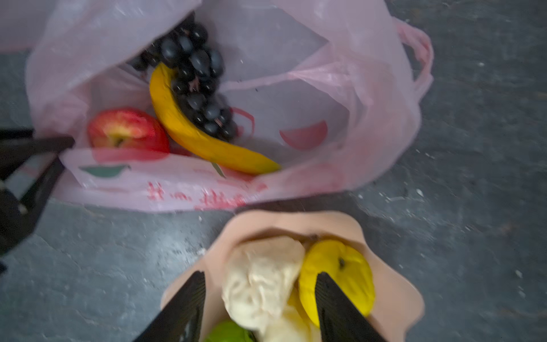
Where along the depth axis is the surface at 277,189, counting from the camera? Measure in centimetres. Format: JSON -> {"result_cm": 18.2}
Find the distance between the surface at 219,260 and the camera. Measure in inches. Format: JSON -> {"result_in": 7.9}
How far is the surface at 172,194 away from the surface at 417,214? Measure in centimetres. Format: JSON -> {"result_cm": 29.2}
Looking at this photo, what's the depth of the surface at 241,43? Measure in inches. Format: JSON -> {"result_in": 9.7}
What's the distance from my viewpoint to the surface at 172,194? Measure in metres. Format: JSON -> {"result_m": 0.160}
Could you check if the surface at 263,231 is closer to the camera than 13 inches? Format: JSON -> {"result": true}
